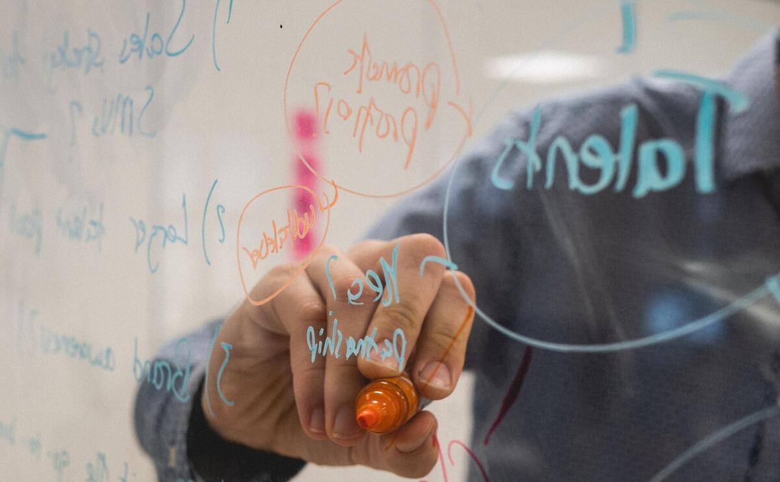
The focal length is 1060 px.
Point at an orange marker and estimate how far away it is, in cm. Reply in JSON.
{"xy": [387, 404], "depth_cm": 36.8}
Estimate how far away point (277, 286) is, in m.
0.43
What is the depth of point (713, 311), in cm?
30.8
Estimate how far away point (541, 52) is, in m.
0.34
